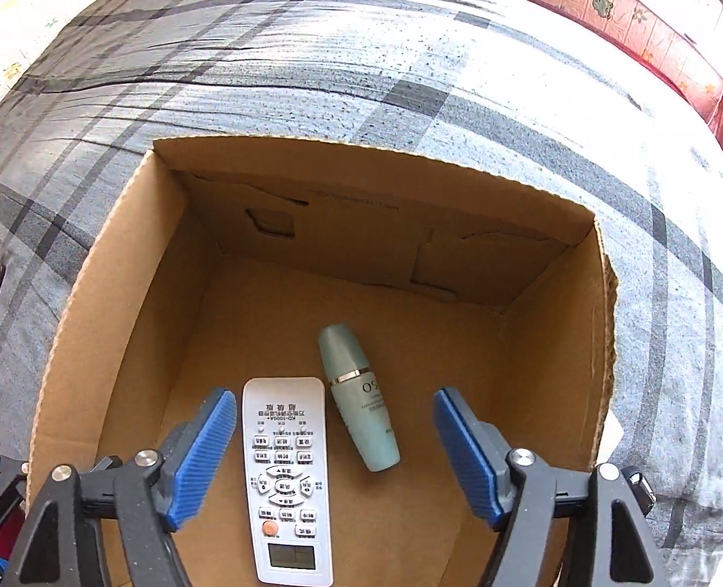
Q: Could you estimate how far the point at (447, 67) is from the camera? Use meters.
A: 0.314 meters
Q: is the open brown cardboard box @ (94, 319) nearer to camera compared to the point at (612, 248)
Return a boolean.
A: True
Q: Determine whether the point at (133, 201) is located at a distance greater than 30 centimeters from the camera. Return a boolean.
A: False
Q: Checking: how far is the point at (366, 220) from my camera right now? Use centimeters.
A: 15.7 centimeters
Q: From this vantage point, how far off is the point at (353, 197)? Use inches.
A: 5.7 inches
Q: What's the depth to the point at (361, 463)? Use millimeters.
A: 175 millimeters
